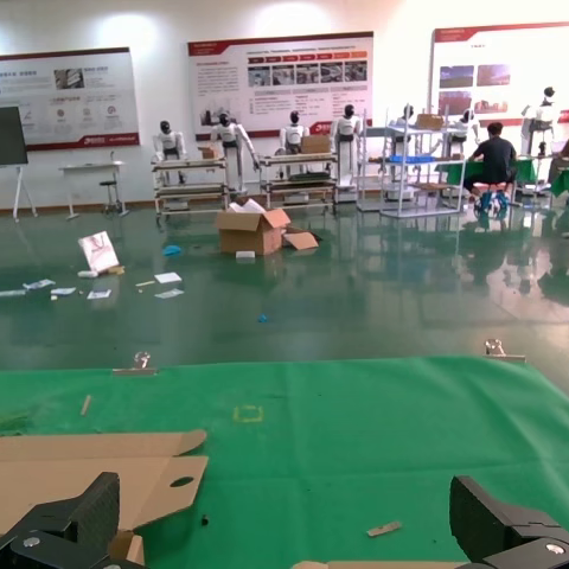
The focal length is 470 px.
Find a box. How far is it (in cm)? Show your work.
Location: (245, 231)
Edge pixels: (220, 234), (281, 231)
Size in the image = √((281 − 220)² + (234 − 231)²) = 61 px
Physical size ≈ 58.4 cm
Depth = focal length × physical size / size in the image = 470 × 58.4 / 61 = 450.0 cm
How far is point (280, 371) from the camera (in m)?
0.742
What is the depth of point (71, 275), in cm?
410.2
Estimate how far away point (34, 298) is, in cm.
366.4
